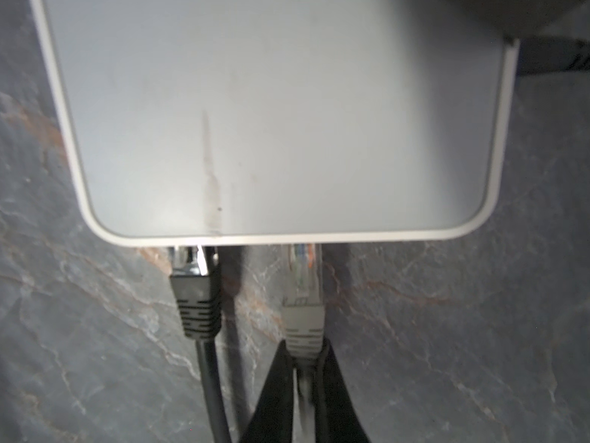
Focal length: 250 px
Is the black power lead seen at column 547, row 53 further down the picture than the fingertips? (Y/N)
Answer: N.
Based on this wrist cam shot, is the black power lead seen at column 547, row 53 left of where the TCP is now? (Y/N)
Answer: N.
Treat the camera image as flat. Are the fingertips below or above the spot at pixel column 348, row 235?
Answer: Below.
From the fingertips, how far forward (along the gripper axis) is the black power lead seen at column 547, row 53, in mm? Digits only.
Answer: 7
